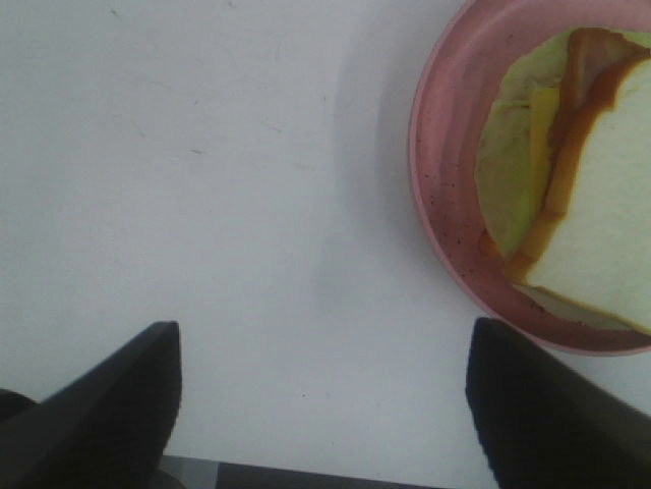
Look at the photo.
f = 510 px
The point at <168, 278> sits 0.272 m from the camera.
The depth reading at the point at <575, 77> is 0.243 m.
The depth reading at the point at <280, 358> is 0.277 m.
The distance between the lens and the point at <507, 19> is 0.271 m.
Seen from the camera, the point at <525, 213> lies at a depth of 0.252 m.
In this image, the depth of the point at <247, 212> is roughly 0.274 m.
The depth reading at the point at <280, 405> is 0.278 m.
